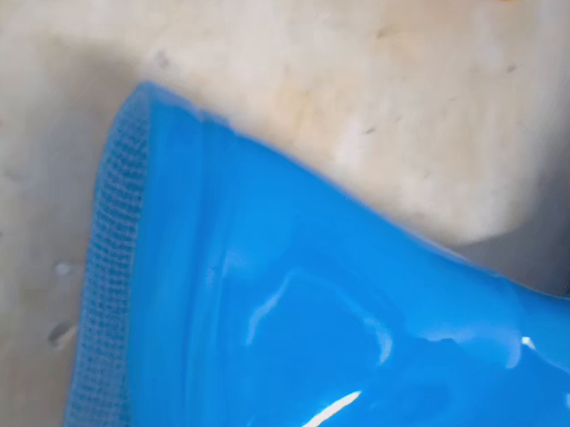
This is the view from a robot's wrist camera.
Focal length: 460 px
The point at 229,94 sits 5 in from the camera.
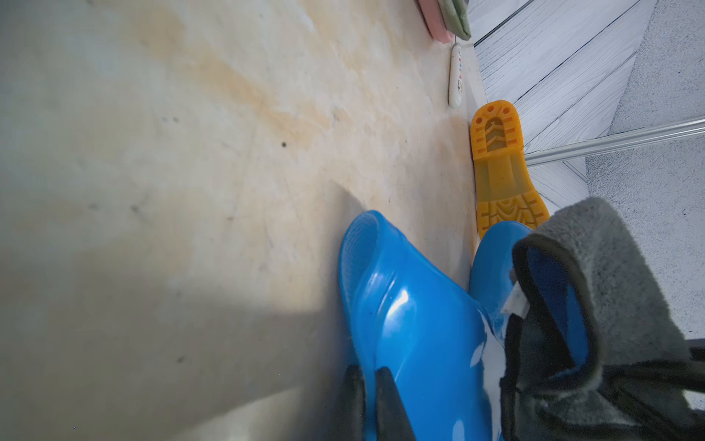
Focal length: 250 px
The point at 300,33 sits 4 in from the camera.
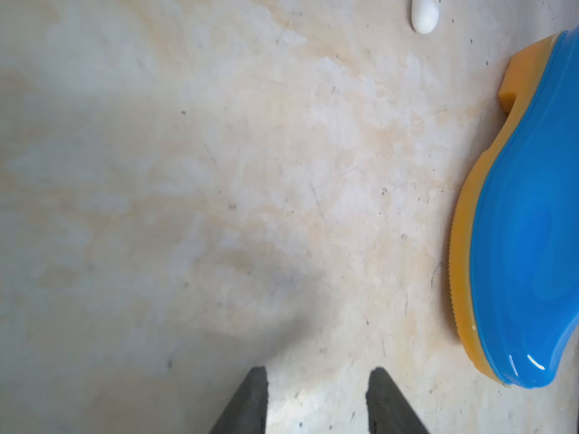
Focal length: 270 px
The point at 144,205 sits 3 in from the camera.
